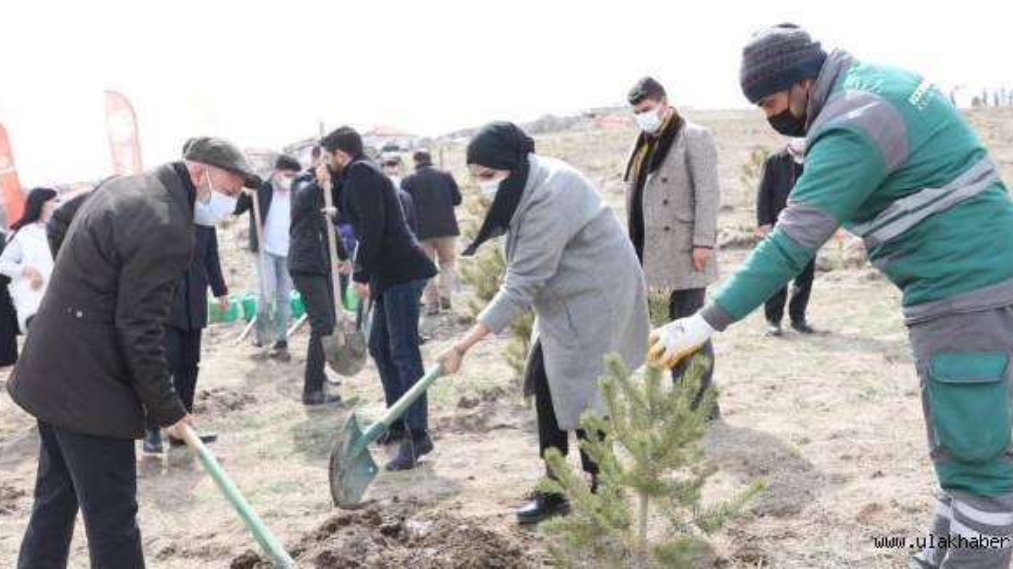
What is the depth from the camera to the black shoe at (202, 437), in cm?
614.8
